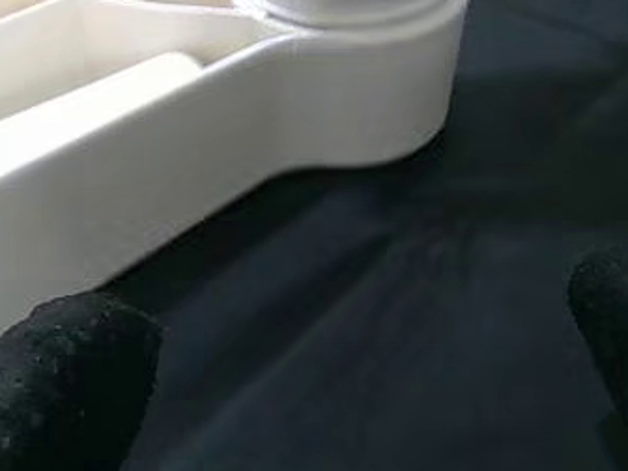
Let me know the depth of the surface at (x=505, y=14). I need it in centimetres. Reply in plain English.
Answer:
I'd estimate 25.6 cm.
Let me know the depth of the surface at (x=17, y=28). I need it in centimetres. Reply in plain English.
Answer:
I'd estimate 18.5 cm.
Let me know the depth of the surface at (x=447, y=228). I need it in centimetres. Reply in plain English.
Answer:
I'd estimate 17.4 cm.
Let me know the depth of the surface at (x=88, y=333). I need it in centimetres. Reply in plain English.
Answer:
I'd estimate 8.3 cm.
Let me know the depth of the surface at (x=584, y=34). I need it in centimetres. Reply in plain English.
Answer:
I'd estimate 24.4 cm.
